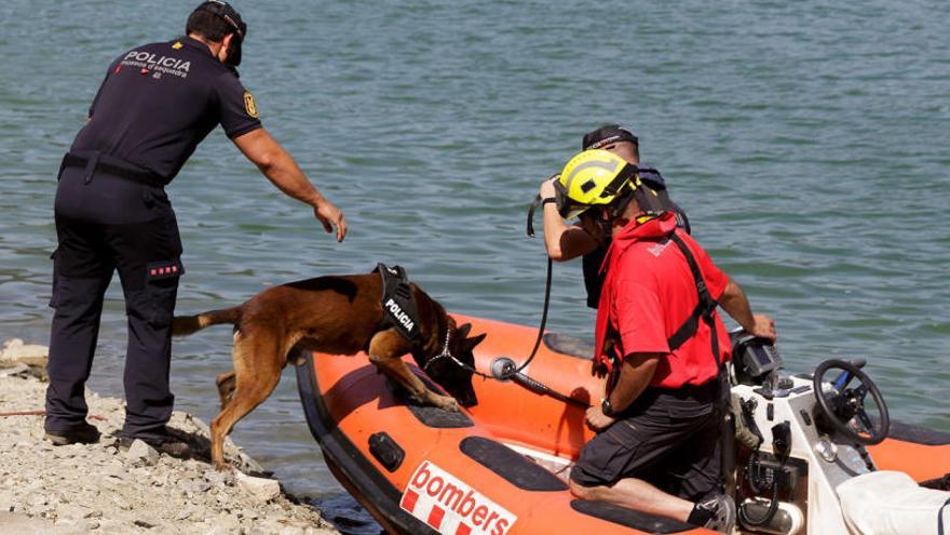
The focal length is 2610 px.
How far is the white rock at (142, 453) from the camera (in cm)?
1108.7
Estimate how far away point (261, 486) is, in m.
11.521
